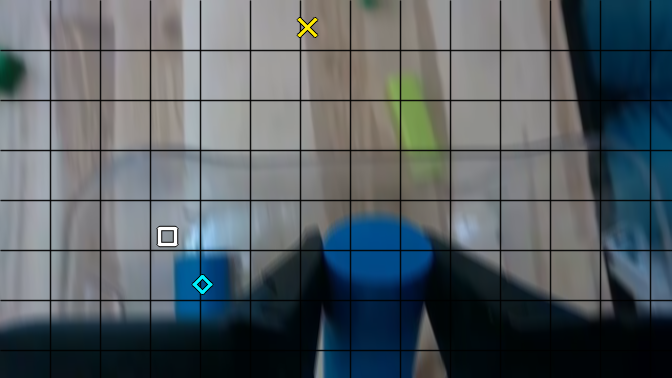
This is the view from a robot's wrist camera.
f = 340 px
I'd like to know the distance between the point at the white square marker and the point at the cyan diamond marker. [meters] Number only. 0.050
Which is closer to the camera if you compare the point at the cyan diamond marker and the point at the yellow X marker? point at the cyan diamond marker
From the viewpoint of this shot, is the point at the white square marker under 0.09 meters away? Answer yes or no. No.
